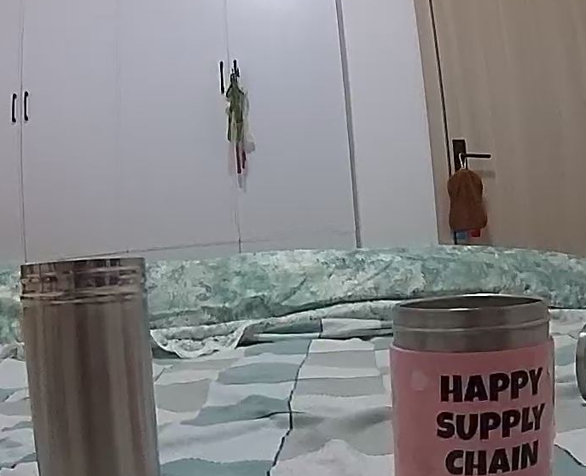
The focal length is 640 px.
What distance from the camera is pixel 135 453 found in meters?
0.278

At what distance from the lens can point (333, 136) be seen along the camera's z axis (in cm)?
238.3

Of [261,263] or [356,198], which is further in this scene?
[356,198]

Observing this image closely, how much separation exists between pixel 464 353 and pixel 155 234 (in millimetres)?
2174

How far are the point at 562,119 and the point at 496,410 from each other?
240.7 centimetres

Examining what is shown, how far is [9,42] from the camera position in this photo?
2.438 metres

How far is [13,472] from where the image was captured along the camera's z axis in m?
0.387

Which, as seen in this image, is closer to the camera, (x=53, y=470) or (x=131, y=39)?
(x=53, y=470)

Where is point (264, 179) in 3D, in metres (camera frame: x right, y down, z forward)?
(-0.104, -0.219, 2.374)

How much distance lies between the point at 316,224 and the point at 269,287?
1189mm

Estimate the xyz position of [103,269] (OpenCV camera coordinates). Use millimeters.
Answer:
(-86, 13, 282)

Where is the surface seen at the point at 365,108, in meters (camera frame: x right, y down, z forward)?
(0.272, -0.496, 2.391)

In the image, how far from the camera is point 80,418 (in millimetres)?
268

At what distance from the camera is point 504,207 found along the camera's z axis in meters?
2.359

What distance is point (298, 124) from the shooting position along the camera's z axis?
2.388 m

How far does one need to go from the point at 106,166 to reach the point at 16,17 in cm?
83.0

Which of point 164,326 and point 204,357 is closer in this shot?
point 204,357

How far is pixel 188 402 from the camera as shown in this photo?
648 millimetres

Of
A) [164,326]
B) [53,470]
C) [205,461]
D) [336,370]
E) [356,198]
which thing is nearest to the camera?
[53,470]

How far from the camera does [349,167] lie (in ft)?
7.792

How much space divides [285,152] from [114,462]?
215.3 cm

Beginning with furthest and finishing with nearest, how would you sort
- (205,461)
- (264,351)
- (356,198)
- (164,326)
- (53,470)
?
(356,198) > (164,326) > (264,351) > (205,461) > (53,470)

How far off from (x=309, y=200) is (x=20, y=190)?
114.5 cm
